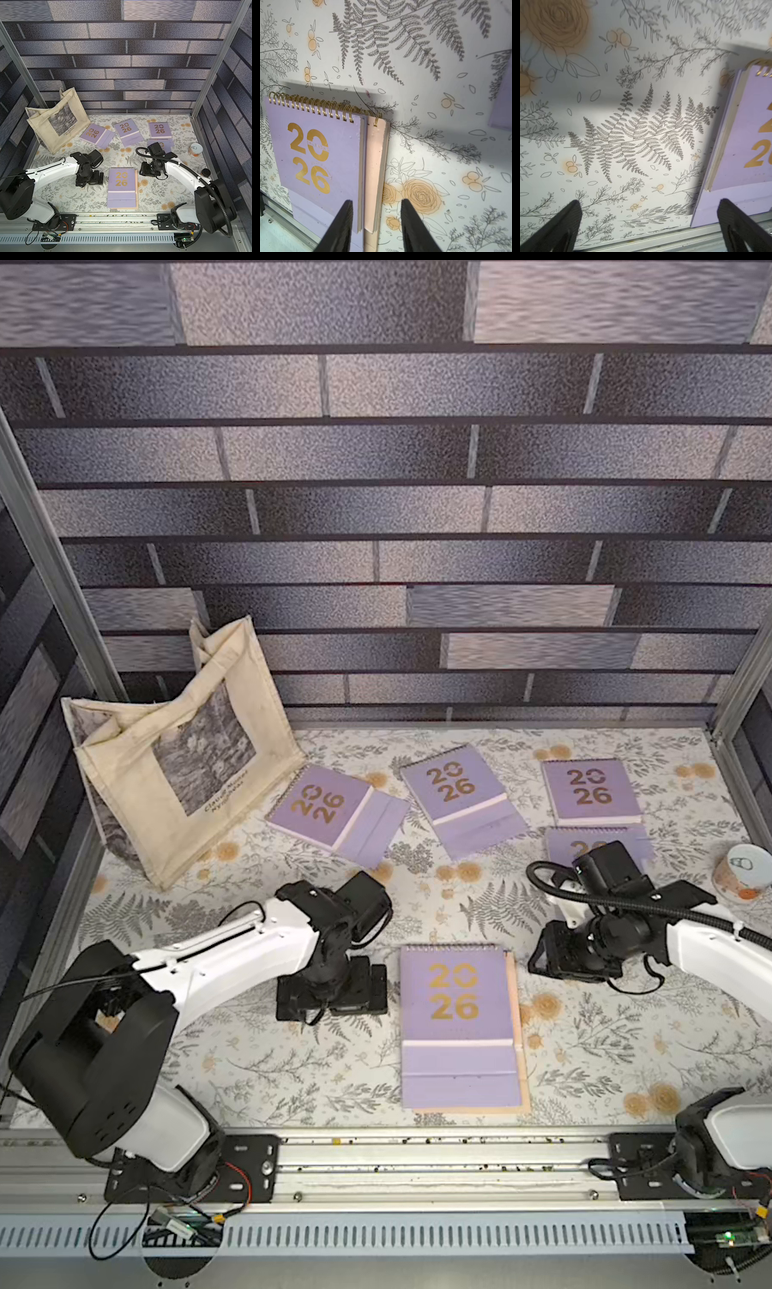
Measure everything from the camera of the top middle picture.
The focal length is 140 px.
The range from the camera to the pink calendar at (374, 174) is 0.15 metres.
